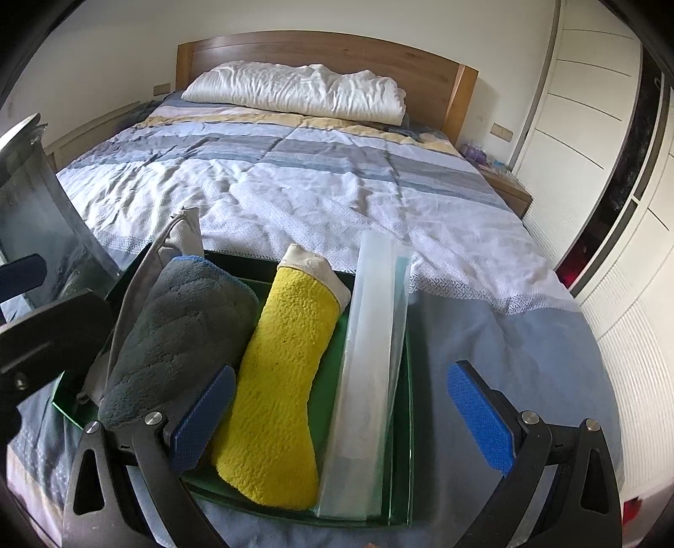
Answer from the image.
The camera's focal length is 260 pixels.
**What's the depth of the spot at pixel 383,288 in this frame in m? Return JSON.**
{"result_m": 0.229}

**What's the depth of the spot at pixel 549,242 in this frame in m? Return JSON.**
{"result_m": 1.047}

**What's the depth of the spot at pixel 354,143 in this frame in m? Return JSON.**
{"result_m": 0.698}

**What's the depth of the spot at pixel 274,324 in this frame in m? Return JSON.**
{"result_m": 0.177}

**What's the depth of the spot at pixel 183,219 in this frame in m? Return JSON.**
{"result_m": 0.231}

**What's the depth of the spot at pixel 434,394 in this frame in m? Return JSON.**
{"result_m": 0.197}

